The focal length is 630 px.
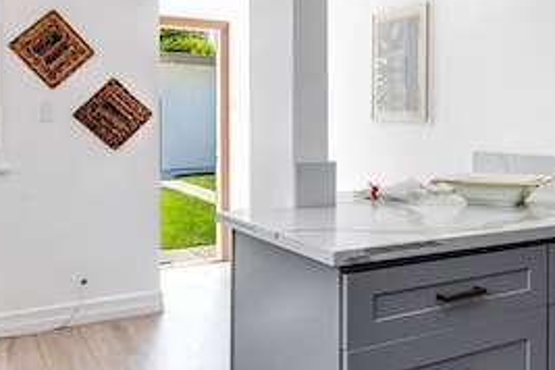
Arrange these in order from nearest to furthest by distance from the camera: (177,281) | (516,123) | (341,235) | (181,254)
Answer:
1. (341,235)
2. (516,123)
3. (177,281)
4. (181,254)

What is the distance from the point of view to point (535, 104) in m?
2.62

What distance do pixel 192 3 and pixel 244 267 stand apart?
3668 mm

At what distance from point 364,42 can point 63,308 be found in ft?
8.01

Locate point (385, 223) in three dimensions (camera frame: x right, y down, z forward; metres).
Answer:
(0.31, 0.10, 1.78)

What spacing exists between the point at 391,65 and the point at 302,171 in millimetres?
1778

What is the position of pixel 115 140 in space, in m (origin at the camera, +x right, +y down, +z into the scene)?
(-1.00, -0.29, 3.96)

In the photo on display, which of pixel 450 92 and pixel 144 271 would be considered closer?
pixel 450 92

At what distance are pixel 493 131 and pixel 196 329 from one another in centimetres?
206

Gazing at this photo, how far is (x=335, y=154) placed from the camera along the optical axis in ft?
14.1

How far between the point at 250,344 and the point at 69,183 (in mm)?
2365

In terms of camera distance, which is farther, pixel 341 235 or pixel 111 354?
pixel 111 354

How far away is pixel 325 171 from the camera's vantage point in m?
2.13

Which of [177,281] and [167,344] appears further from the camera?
[177,281]

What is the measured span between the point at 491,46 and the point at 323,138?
1189 millimetres

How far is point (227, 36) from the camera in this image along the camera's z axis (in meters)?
5.28

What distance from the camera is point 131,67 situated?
3957 millimetres

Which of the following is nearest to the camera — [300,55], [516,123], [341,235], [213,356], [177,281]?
[341,235]

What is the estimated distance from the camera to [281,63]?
2.13 metres

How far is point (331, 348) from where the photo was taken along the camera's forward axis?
1482 mm

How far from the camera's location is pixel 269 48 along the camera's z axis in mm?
2207

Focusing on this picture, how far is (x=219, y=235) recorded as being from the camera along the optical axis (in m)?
5.72

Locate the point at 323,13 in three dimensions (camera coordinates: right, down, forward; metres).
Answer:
(0.16, -0.59, 2.12)
